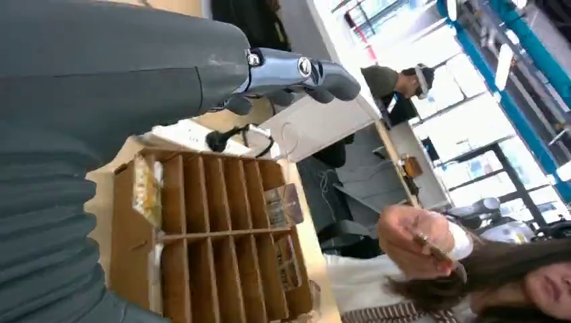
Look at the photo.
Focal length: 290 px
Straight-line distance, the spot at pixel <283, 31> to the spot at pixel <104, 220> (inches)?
~29.7 inches
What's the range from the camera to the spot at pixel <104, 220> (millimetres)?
~309 millimetres
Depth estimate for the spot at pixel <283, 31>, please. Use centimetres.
~87.9 centimetres
